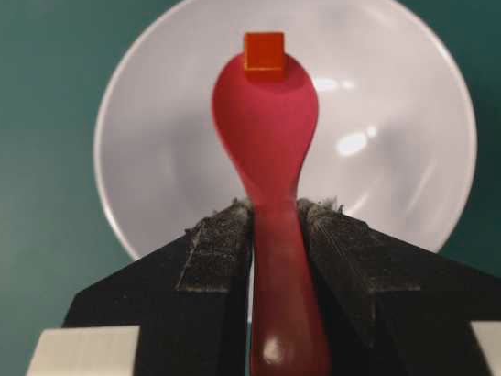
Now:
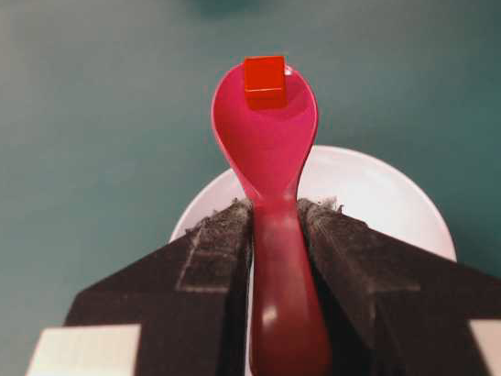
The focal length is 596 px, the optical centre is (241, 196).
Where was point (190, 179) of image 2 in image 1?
[137, 12]
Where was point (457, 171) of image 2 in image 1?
[473, 10]
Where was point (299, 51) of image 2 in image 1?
out of view
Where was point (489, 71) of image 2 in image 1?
out of view
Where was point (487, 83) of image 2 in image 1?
out of view
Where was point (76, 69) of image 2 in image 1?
out of view
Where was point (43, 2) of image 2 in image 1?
out of view
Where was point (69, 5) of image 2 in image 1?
out of view
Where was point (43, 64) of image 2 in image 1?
out of view
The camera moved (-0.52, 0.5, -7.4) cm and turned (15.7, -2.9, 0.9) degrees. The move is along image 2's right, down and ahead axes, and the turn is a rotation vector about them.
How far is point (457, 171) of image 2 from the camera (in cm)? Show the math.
In image 1: (473, 10)
Lens distortion: small
Corrected for the turn = (473, 10) rotated by (-15.7, 2.9, -0.9) degrees = (495, 173)
Parallax in x = 495 − 457 = 38 px
Pixels from centre = 495 − 241 = 254 px
Depth = (focal length × move right − pixels from centre × move ahead) ÷ parallax = (596 × (-0.52) − 254 × (-7.4)) ÷ 38 = (-309.92 − (-1879.6)) ÷ 38 = 1569.68 ÷ 38 = 41.3 cm
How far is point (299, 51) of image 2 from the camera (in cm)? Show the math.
In image 1: out of view, so can't triangulate
Depth by eye ≈ 49.0 cm
